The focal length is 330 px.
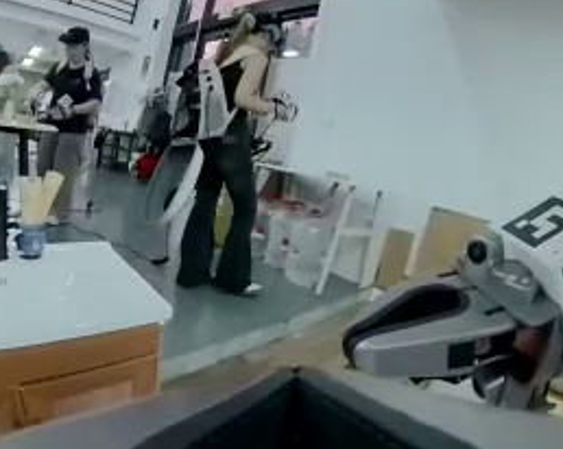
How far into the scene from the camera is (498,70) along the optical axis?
6.436 ft

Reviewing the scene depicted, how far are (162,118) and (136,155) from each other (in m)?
0.891

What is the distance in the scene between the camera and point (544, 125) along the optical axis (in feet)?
5.912

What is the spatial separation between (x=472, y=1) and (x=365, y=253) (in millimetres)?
2166

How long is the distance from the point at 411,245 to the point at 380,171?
65.1 centimetres

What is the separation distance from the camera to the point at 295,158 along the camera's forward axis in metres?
3.115

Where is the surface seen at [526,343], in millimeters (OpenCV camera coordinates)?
(150, 75, 169)

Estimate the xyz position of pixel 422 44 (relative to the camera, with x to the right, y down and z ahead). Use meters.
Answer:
(1.123, -1.446, 2.303)

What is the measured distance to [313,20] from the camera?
3390mm

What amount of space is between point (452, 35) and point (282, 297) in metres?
2.332

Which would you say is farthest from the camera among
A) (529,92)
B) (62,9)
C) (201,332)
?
(62,9)

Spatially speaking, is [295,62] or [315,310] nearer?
[315,310]

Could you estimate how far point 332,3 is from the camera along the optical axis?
279.0cm

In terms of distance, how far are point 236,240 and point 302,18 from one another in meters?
3.044

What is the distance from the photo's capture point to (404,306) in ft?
0.721

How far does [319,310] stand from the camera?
1.998 metres

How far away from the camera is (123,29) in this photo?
17.216ft

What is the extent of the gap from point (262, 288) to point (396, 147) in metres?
1.516

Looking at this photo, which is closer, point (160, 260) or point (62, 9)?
point (160, 260)

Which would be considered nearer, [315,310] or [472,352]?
[472,352]

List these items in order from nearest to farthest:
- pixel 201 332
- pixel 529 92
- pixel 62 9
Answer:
pixel 201 332 < pixel 529 92 < pixel 62 9

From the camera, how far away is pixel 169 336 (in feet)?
4.571

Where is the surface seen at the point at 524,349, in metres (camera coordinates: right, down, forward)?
(0.150, 0.080, 0.170)
